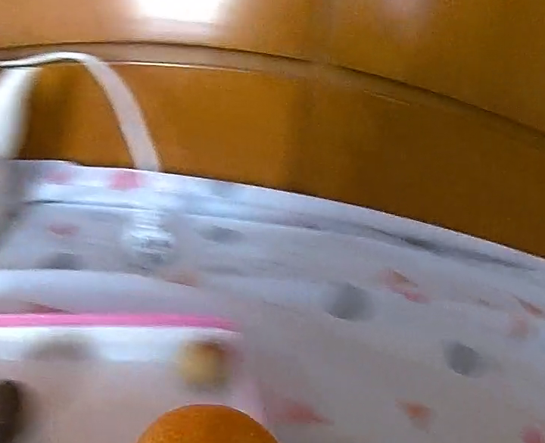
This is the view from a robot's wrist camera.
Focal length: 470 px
distance from camera to the point at <400, 133>? Report lengths in meters. 0.458
distance from camera to the point at <374, 324>? Report lengths in meters. 0.333
distance from camera to the point at <143, 360>? Report lengths in meters. 0.246
distance from camera to the point at <206, 148>? Report lengths in meters. 0.459
distance from camera to the point at <147, 395>? Report lengths in meters. 0.227
distance from camera to the point at <415, 328>? Report lengths in meters. 0.337
For this image, determine the depth of the point at <372, 173>. Report lengths in meters. 0.475
